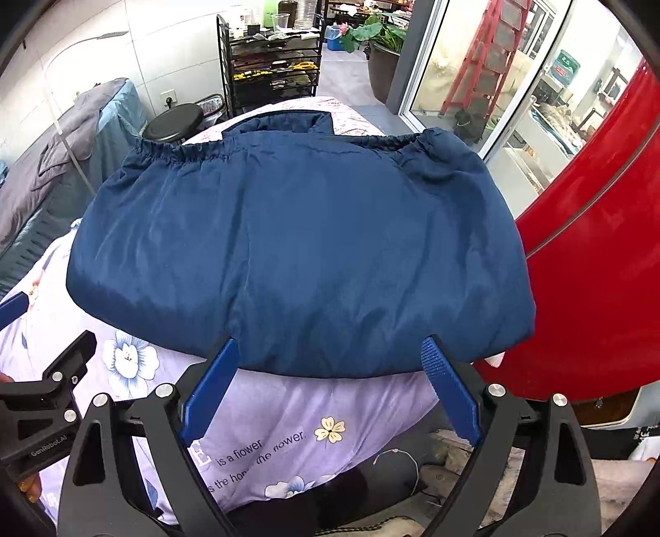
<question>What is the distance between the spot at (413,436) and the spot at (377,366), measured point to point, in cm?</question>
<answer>roughly 101.1 centimetres</answer>
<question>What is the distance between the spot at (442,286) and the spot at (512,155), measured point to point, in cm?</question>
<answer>roughly 138.5 centimetres</answer>
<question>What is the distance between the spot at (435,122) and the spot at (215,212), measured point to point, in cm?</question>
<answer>roughly 204.1 centimetres</answer>
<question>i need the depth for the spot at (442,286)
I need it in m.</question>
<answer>roughly 0.195 metres</answer>
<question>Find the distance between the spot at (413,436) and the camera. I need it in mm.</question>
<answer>roughly 885 millimetres</answer>
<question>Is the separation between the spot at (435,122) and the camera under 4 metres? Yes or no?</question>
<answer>yes</answer>
